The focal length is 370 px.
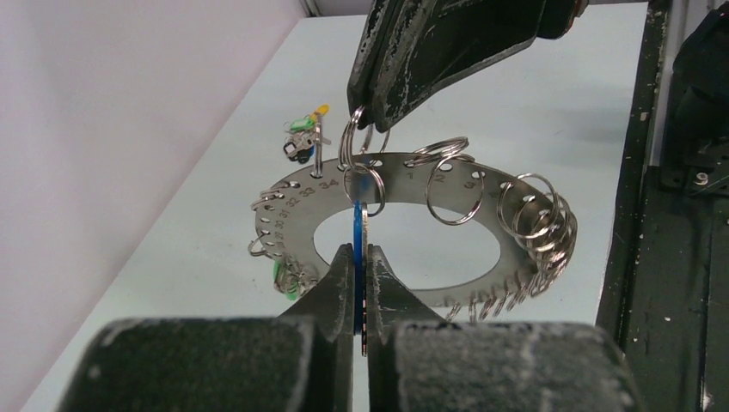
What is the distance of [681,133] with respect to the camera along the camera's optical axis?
1.436 ft

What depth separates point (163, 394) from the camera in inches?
1.18

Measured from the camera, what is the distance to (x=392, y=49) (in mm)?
102

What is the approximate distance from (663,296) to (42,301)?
0.82m

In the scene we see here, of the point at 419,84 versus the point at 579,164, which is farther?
the point at 579,164

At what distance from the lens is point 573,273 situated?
1.358ft

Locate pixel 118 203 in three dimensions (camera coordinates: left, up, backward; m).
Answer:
(0.423, 0.004, -0.624)

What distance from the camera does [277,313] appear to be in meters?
0.50

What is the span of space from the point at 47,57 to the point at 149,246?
0.32 m

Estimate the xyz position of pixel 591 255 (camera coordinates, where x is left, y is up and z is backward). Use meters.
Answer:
(-0.255, -0.056, -0.418)

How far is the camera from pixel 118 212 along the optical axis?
627 millimetres

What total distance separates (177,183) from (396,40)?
28.16 inches

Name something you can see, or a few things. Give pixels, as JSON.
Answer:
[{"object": "blue-headed key", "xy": [357, 225]}, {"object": "small split ring", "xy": [351, 142]}, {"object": "keyring", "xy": [525, 258]}, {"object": "green-headed key", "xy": [278, 276]}]

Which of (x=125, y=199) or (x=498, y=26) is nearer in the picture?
(x=498, y=26)

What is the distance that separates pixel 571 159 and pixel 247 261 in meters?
0.48

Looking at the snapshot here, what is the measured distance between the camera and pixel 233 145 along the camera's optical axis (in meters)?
0.72

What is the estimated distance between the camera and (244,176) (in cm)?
66.7

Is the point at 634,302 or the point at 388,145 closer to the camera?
the point at 634,302
